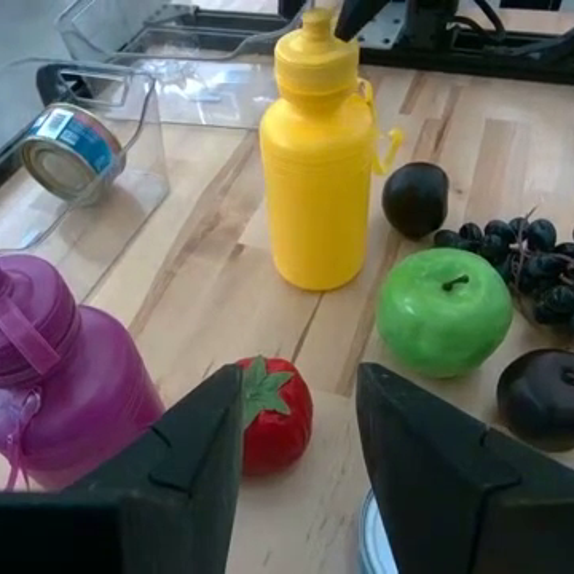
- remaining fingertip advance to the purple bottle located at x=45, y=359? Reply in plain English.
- The approach-axis offset between the TCP and the purple bottle located at x=45, y=359 is 58 millimetres.
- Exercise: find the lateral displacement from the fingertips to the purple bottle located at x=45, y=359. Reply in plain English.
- Measured left/right from the fingertips, the purple bottle located at x=45, y=359 sits 81 millimetres to the left.
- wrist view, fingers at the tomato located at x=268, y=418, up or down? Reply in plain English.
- In the wrist camera frame, the gripper points at the tomato located at x=268, y=418 by going down.
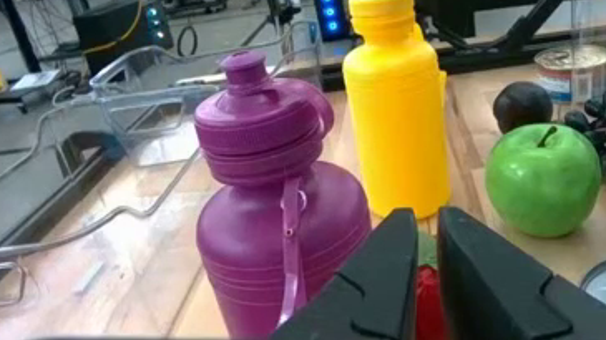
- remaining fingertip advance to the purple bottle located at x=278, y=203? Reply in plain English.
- The approach-axis offset between the TCP and the purple bottle located at x=278, y=203 is 82 millimetres.
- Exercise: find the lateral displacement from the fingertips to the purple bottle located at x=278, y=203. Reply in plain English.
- Measured left/right from the fingertips, the purple bottle located at x=278, y=203 sits 47 millimetres to the left.
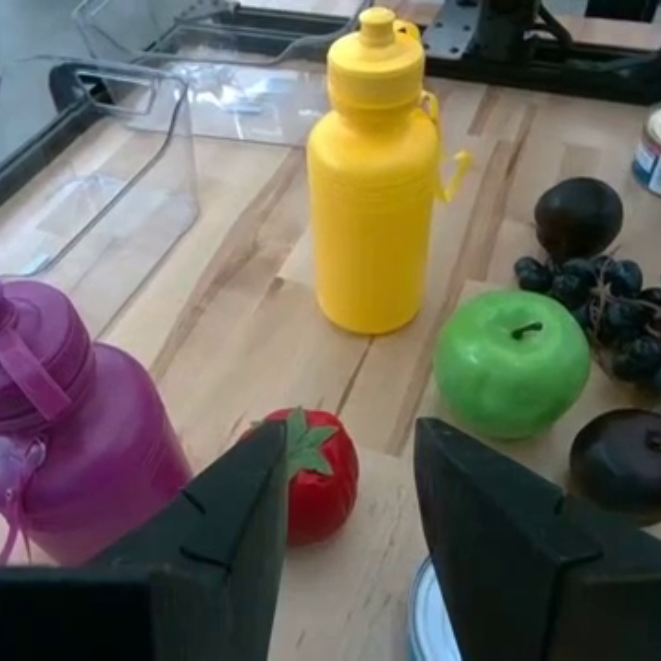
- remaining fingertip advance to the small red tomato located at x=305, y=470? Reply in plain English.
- The approach-axis offset between the TCP and the small red tomato located at x=305, y=470 is 141 millimetres.
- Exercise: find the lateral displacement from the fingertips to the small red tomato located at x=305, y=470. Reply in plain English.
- Measured left/right from the fingertips, the small red tomato located at x=305, y=470 sits 8 millimetres to the left.
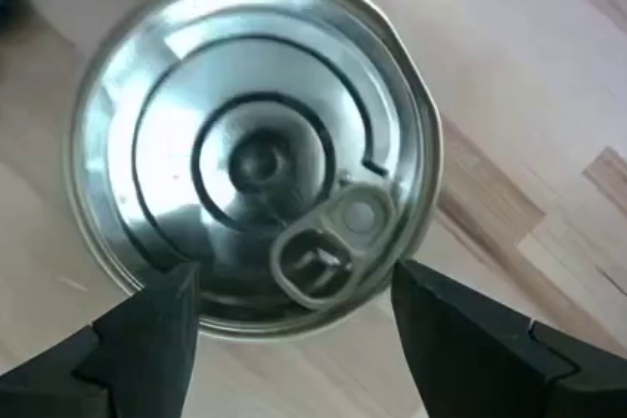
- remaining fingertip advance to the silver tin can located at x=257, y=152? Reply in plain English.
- The approach-axis offset between the TCP and the silver tin can located at x=257, y=152 is 39 millimetres.
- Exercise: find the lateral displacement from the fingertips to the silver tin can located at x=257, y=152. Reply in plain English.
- Measured left/right from the fingertips, the silver tin can located at x=257, y=152 sits 12 millimetres to the left.
